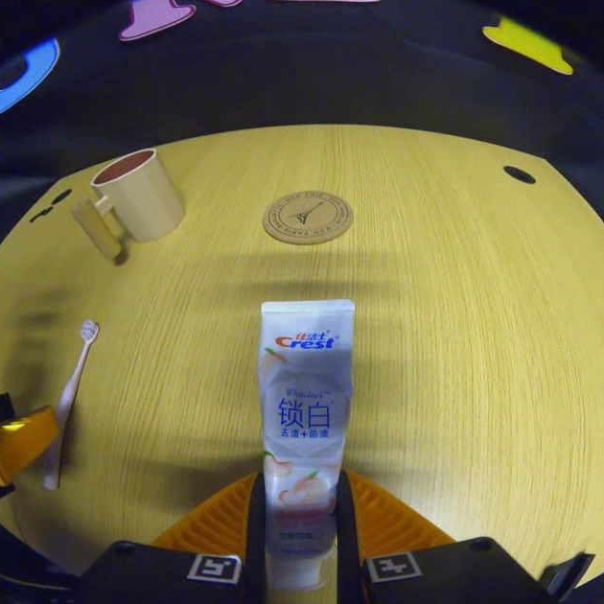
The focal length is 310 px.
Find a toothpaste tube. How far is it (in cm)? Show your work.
Position in the image: (306, 394)
Opposite edges: (264, 442), (345, 445)
Apparent size = sqrt((345 - 264)**2 + (445 - 442)**2) = 81 px
Real size ~ 3.2 cm
Depth = focal length * real size / apparent size = 310 * 3.2 / 81 = 12.2 cm
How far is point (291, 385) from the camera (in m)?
0.117
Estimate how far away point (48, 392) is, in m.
0.223
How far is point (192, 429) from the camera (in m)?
0.201
